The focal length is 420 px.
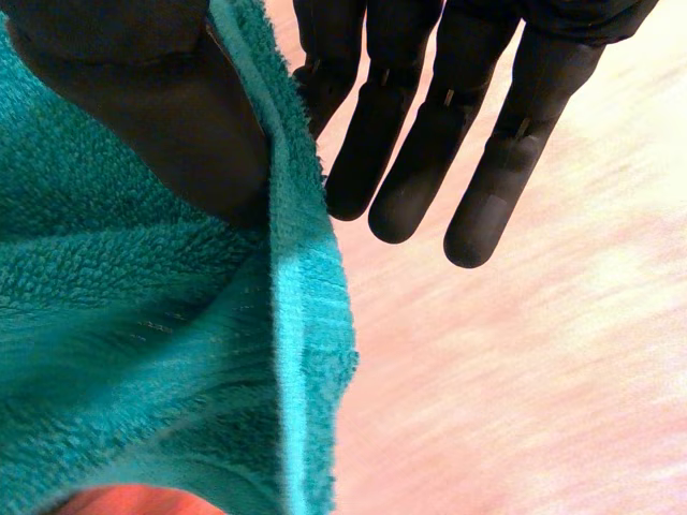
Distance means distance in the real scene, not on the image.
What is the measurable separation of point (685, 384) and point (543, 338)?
7.11 inches

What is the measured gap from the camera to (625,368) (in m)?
0.540

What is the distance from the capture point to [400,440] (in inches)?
22.91

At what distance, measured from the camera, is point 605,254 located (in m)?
0.538

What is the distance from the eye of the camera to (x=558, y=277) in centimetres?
54.7

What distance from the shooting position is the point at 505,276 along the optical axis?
0.555m

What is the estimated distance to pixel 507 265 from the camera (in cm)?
55.5

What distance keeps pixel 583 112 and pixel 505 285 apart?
9.56 inches

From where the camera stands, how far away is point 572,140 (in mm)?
538

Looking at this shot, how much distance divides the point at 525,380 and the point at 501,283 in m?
0.132

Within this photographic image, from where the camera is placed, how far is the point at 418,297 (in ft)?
1.875

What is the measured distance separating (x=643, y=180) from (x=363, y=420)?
48.1cm

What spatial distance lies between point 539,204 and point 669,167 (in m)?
0.161

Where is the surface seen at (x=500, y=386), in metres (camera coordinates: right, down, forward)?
(0.215, 0.177, 0.561)

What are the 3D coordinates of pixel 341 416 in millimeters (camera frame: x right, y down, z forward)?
(3, 228, 591)

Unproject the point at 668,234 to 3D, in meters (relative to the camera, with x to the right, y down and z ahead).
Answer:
(0.414, -0.025, 0.527)

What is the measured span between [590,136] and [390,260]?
0.300 meters

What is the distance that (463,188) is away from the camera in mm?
558
